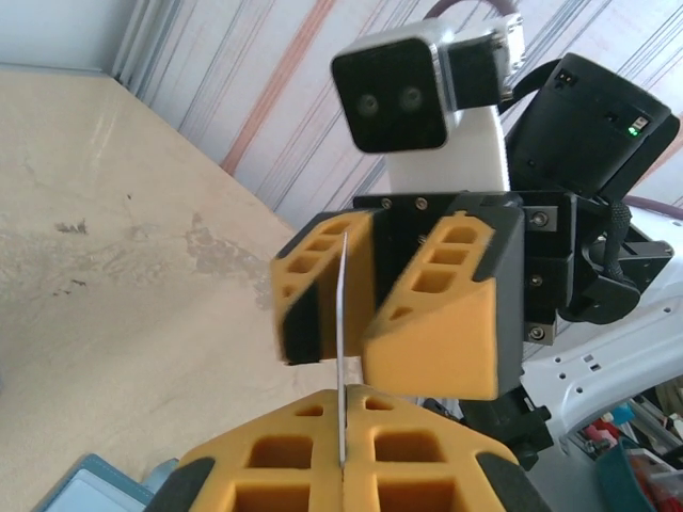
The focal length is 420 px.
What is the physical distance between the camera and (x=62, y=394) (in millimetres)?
305

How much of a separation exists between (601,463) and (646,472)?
0.08m

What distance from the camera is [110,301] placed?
0.39 m

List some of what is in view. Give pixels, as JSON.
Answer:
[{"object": "card", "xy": [340, 326]}]

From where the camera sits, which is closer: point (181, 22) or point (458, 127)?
point (458, 127)

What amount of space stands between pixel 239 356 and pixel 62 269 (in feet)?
0.61

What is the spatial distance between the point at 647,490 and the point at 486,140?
743mm

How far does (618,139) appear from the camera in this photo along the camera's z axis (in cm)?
19.0

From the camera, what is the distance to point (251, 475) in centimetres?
5.8

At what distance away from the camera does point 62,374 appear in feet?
1.03

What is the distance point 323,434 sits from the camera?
0.07 metres

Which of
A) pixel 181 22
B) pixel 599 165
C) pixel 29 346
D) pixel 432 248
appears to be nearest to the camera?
pixel 432 248

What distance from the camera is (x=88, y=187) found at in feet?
1.58

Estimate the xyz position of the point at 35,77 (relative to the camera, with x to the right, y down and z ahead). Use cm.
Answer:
(-42.4, -24.7, 57.8)

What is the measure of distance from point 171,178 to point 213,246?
0.14 metres

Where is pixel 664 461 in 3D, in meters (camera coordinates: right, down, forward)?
(0.524, 0.333, 0.660)

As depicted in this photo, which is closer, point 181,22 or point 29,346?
point 29,346

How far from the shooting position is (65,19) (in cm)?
67.4
